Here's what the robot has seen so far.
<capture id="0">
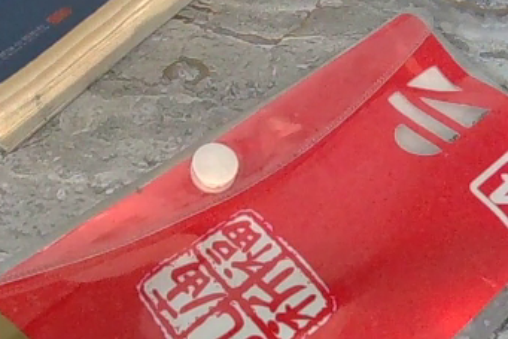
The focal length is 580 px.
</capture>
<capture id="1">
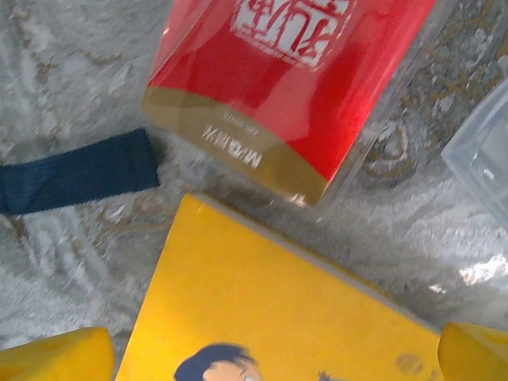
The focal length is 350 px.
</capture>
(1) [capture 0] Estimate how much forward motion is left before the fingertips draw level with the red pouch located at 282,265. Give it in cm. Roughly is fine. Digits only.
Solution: 4
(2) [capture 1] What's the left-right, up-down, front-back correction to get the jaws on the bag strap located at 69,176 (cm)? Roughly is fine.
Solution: left by 9, up by 2, forward by 7
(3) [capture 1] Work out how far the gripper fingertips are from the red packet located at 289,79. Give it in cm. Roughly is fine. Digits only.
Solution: 8
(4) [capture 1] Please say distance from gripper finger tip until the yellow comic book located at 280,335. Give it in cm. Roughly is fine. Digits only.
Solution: 5
